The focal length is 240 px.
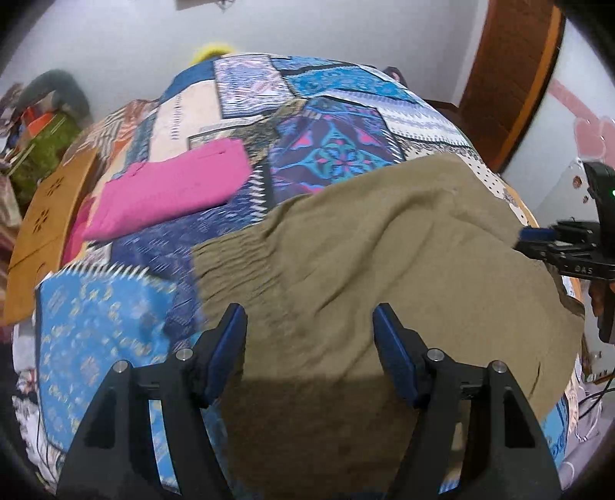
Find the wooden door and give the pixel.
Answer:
(507, 73)

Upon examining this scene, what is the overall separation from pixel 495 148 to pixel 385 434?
2.22m

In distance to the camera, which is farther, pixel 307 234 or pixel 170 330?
pixel 170 330

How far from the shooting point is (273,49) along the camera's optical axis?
41.83 inches

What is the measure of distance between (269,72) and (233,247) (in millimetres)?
586

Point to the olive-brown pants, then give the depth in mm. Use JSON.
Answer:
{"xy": [383, 270], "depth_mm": 136}

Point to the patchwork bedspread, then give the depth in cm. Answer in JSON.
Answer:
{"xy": [330, 126], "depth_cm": 30.2}

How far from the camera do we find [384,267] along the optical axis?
137 millimetres

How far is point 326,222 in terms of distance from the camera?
16.1 centimetres

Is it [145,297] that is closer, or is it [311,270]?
[311,270]

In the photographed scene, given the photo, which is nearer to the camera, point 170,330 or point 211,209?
point 170,330

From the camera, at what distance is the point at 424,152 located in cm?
34.3

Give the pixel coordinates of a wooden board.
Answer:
(47,215)

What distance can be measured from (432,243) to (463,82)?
8.116ft

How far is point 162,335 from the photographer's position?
0.563ft

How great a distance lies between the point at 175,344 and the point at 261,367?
12.2cm

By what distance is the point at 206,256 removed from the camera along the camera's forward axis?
0.460 feet

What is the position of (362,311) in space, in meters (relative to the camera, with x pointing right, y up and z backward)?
(0.028, -0.033, -0.118)

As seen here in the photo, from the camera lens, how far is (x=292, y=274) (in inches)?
5.05

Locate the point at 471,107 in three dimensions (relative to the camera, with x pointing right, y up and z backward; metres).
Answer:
(1.521, 1.318, -1.518)

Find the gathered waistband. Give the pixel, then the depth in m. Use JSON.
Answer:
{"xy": [238, 264], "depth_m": 0.133}

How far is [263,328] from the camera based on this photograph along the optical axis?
0.359 ft
